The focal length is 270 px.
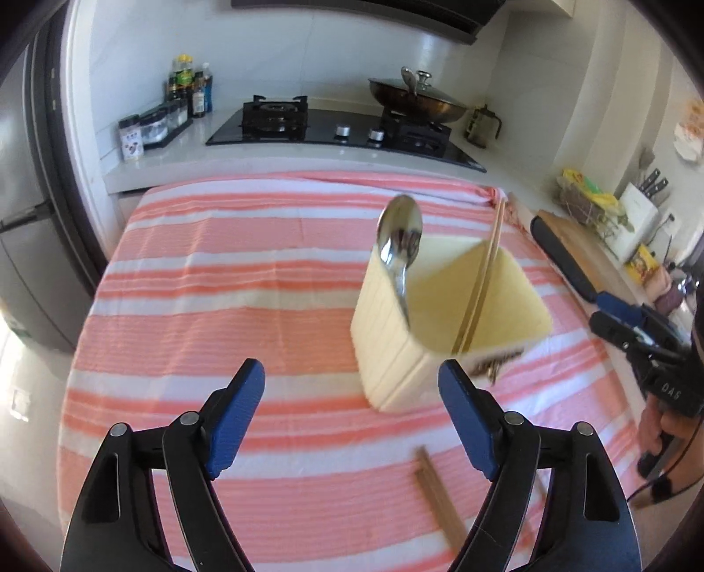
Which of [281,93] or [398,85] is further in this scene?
[281,93]

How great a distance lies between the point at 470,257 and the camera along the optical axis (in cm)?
27.3

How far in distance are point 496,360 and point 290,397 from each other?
7.53 inches

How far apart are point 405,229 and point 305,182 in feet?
1.139

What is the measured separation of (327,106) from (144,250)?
86.8cm

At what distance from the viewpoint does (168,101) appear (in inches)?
21.68

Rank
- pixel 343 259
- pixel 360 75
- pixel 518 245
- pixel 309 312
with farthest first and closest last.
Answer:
pixel 360 75 > pixel 518 245 > pixel 343 259 > pixel 309 312

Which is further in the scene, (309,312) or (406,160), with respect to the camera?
(406,160)

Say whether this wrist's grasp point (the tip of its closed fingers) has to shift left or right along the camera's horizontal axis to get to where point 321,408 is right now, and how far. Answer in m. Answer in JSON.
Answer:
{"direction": "left", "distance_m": 0.027}

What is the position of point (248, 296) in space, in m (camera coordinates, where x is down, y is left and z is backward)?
(0.007, 0.124, -0.316)

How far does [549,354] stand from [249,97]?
3.868ft

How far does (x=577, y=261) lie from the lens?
43.1cm

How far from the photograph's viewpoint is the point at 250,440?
0.694 feet

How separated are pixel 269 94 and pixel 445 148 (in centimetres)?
67.9

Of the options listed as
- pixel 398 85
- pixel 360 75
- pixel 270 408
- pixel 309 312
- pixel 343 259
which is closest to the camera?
pixel 270 408

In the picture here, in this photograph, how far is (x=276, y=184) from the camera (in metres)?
0.474

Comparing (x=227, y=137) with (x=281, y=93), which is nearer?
(x=227, y=137)

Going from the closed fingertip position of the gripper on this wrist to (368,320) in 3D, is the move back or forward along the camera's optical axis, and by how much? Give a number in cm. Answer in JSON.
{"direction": "forward", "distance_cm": 11.7}

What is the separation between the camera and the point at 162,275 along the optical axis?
1.032 ft

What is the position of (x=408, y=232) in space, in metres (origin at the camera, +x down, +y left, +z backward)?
(-0.046, -0.046, -0.209)

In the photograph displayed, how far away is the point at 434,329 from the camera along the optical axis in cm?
29.7

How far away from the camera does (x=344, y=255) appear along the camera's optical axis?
39.3cm

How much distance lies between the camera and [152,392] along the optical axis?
21.2 cm

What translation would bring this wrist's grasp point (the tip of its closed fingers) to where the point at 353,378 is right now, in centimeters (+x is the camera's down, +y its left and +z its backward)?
(5.6, -0.4, -14.4)

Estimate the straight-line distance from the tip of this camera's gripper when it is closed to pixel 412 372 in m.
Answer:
0.073

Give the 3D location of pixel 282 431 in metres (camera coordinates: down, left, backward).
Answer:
(0.131, 0.063, -0.224)

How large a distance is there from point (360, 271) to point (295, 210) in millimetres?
169
